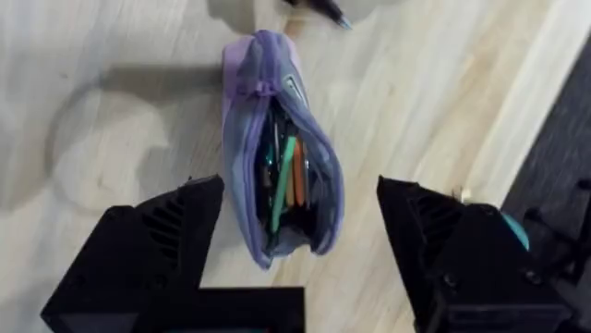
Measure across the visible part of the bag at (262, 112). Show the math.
Real size ≈ 21.2 cm
Opposite edges: (239, 41), (305, 243)
Size in pixels = √((305 − 239)² + (243 − 41)²) = 213 px
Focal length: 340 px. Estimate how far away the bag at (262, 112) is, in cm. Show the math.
Distance = focal length × real size / size in pixels = 340 × 21.2 / 213 = 33.8 cm
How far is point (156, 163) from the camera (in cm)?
33.9
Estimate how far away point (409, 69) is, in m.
0.398
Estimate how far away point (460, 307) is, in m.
0.115
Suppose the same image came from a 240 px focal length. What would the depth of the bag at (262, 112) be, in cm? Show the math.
Distance = focal length × real size / size in pixels = 240 × 21.2 / 213 = 23.9 cm
